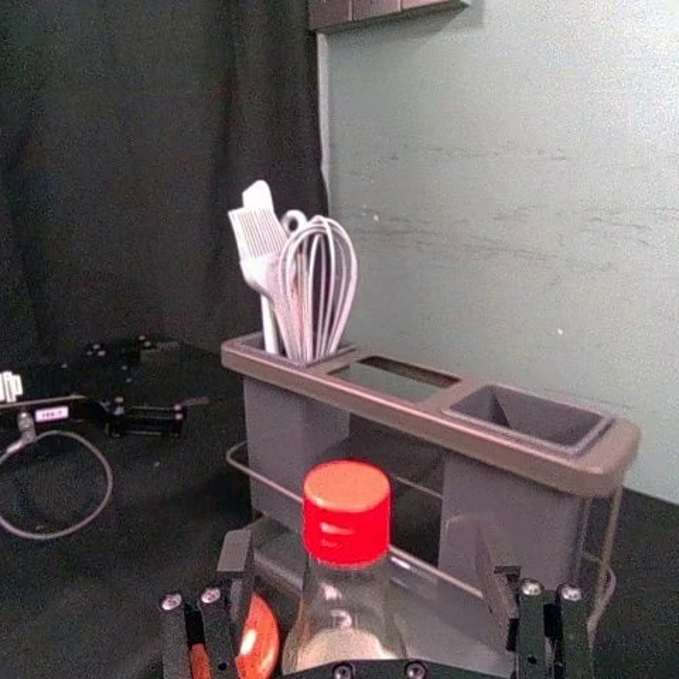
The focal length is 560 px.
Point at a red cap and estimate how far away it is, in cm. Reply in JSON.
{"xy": [345, 494], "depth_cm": 18.1}
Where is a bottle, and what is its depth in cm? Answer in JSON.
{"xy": [345, 623], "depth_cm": 18.1}
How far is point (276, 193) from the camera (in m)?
0.921
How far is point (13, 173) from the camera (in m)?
0.736
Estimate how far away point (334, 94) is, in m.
0.909
